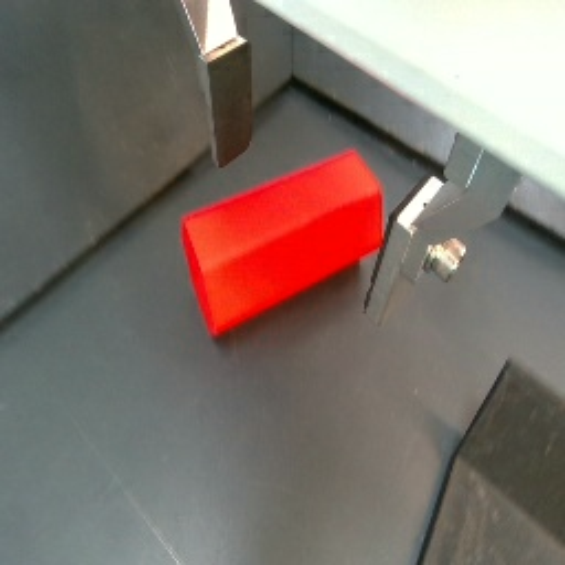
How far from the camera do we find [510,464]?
5.87 inches

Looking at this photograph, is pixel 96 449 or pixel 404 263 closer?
pixel 404 263

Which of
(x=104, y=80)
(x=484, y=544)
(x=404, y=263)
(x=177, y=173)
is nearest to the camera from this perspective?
(x=404, y=263)

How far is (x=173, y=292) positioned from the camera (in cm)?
19.9

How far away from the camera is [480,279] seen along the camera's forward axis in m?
0.218

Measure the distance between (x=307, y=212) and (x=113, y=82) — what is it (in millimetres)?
136

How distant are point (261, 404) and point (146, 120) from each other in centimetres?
15.3

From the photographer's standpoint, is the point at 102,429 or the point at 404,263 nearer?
the point at 404,263

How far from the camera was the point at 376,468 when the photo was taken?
0.160 meters

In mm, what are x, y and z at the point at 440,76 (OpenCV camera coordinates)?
(31, -30, 65)

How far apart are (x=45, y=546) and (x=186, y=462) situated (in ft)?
0.193

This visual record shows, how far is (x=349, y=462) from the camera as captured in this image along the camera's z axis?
161 millimetres

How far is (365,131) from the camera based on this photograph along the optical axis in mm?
282

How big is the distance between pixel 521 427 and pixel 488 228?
12.8 centimetres

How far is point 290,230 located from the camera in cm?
16.6

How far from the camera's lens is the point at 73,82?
0.637ft

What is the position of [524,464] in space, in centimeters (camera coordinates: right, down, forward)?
(10.7, 5.8, 14.7)

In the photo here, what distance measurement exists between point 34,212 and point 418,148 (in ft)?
0.836

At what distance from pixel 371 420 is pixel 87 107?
0.204 m

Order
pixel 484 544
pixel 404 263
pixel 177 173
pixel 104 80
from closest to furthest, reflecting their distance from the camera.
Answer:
pixel 404 263 → pixel 484 544 → pixel 104 80 → pixel 177 173

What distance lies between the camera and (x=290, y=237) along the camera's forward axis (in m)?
0.166

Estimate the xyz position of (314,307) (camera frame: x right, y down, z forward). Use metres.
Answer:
(0.022, 0.010, 0.200)

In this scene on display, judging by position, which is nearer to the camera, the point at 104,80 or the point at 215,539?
the point at 215,539
